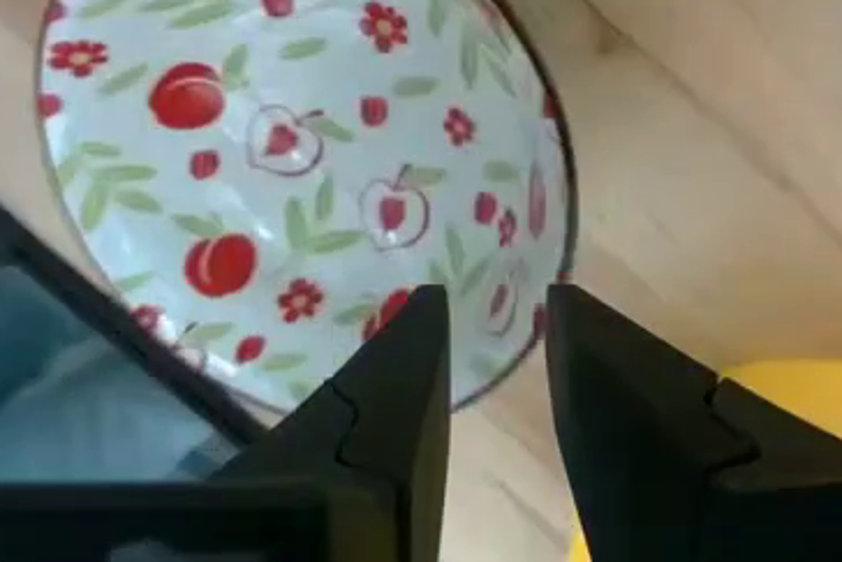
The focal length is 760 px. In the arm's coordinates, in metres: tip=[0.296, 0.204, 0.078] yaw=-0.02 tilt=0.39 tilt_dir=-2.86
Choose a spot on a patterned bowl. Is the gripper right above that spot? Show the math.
Patterned bowl: at (308, 135)
Spot straight below the gripper: (566, 225)
Error right in the picture ≈ -0.078 m
Error up in the picture ≈ -0.011 m (measured in the arm's xy plane; from this camera angle, the point appears above the landing spot)
Picture right, in the arm's axes = (cos(yaw), sin(yaw)) = (cos(-0.02), sin(-0.02)) = (1.000, -0.020)
Picture up, in the arm's axes = (-sin(yaw), cos(yaw)) = (0.020, 1.000)
Move = error right × picture right + error up × picture up = -0.078 × (1.000, -0.020) + (-0.011) × (0.020, 1.000) = (-0.078, -0.009) m
Goal = tip + move = (0.296, 0.204) + (-0.078, -0.009) = (0.218, 0.195) m
Distance to move = √((-0.078)² + (-0.009)²) = 0.079 m
Lined up (within 0.02 m)? 0.079 ≥ 0.02, so no
